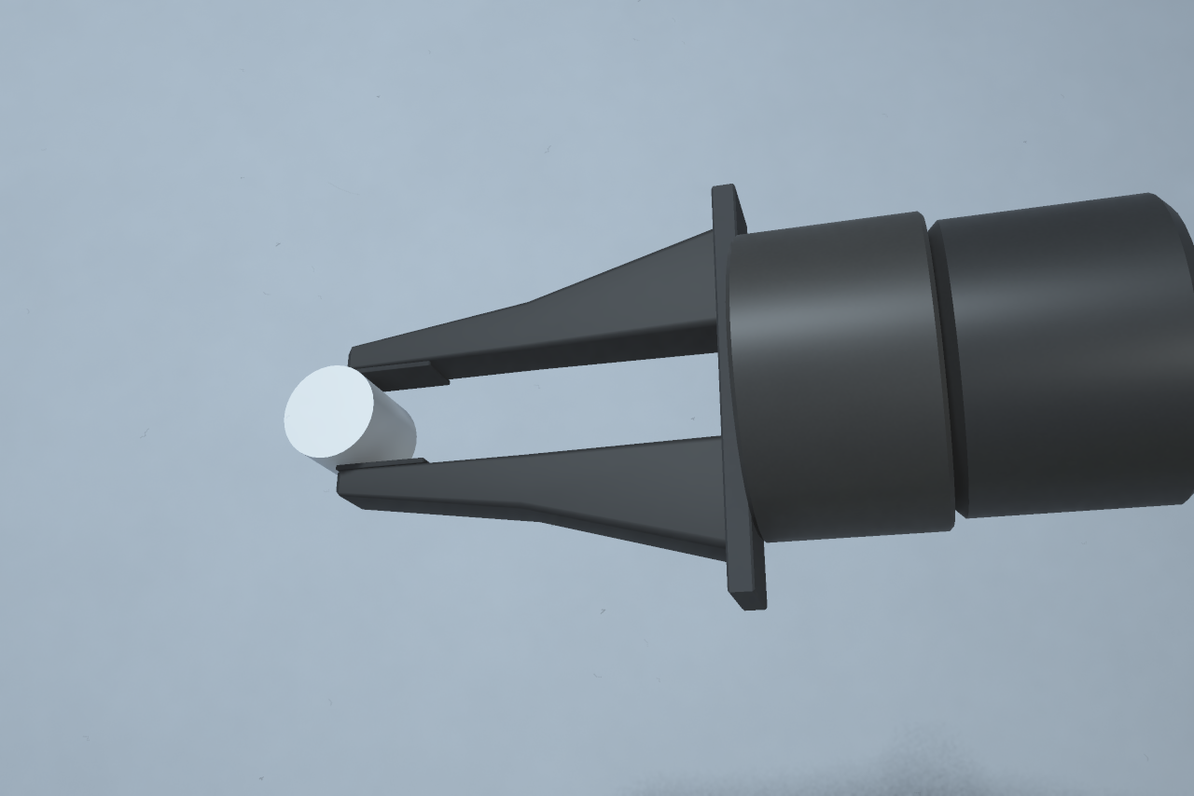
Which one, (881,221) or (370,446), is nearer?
(881,221)

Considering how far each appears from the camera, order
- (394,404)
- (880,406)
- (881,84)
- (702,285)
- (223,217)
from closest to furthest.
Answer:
(880,406)
(702,285)
(394,404)
(223,217)
(881,84)

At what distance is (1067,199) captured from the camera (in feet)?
2.10

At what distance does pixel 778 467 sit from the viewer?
0.24 m

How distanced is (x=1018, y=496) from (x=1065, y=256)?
0.167 feet

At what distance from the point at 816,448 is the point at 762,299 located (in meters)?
0.03

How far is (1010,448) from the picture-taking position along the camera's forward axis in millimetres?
229

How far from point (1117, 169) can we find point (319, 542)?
49.3 cm

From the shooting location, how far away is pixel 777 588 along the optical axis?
546 millimetres

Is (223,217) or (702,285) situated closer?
(702,285)

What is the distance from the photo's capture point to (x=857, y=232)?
24.6 cm

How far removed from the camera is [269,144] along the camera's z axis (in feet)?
2.10

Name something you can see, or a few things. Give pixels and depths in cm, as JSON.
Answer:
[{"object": "cylinder", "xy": [347, 420], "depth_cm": 28.3}]

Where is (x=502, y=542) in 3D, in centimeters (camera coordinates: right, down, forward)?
(-4.6, 7.1, 55.1)

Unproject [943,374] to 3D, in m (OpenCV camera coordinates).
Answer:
(0.070, -0.005, 0.225)

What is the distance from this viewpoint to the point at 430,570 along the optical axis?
54.4 cm

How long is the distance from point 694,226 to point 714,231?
354 millimetres

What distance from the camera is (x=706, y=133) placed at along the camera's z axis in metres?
0.65
